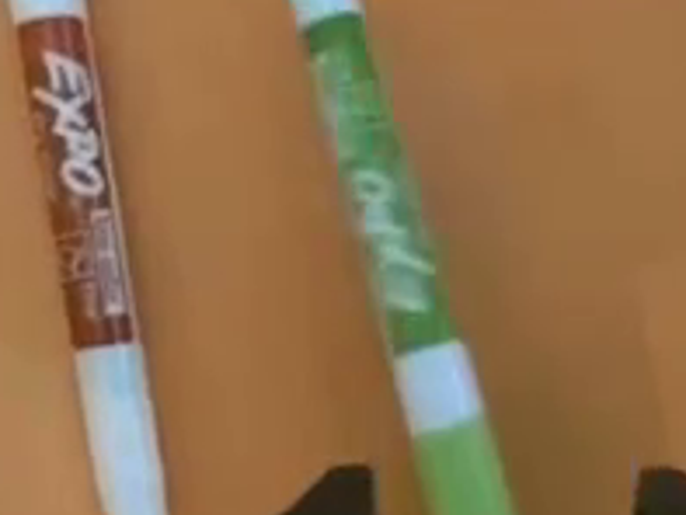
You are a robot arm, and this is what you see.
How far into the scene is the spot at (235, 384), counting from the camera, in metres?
0.170 metres

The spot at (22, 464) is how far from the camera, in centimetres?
17.5 centimetres

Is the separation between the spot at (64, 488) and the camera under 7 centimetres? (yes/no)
no

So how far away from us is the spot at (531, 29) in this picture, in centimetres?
17.0 centimetres

